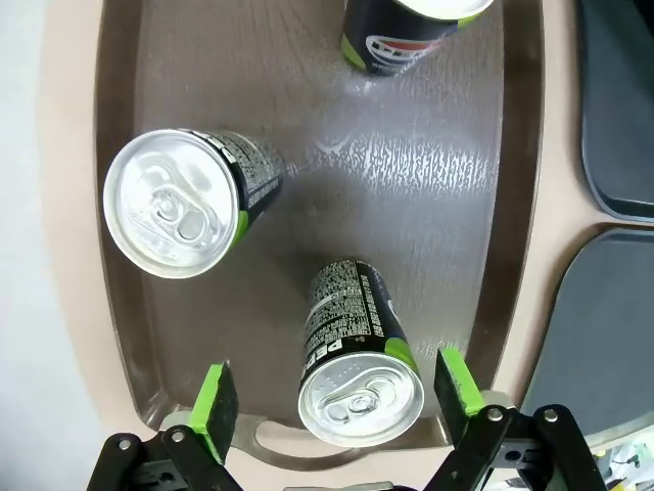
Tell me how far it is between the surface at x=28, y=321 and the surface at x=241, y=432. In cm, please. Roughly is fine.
23 centimeters
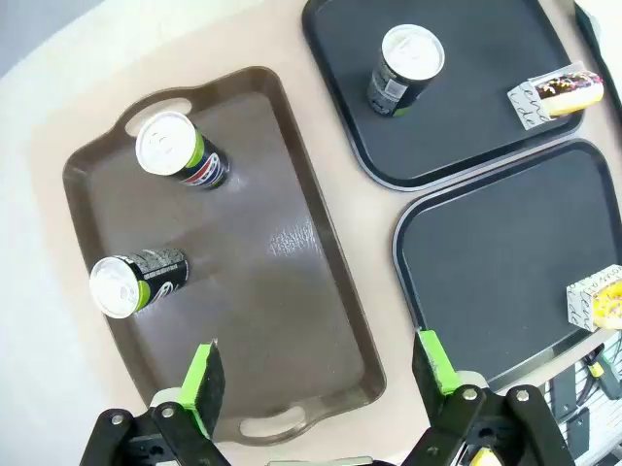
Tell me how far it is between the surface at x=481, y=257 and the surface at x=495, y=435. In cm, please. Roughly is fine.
32 centimeters
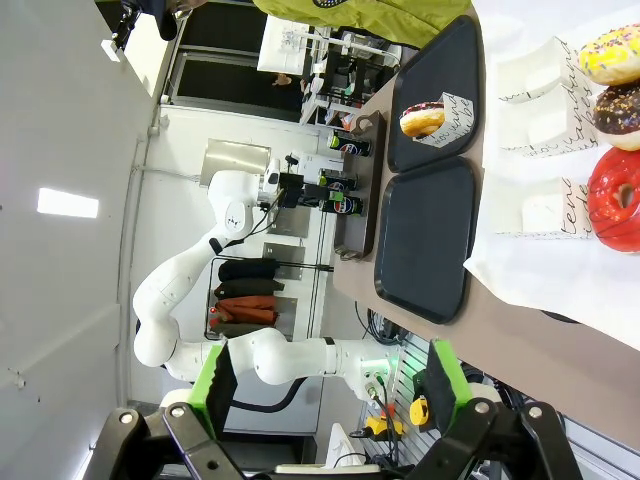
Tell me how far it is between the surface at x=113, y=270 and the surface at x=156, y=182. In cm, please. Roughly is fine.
110 centimeters
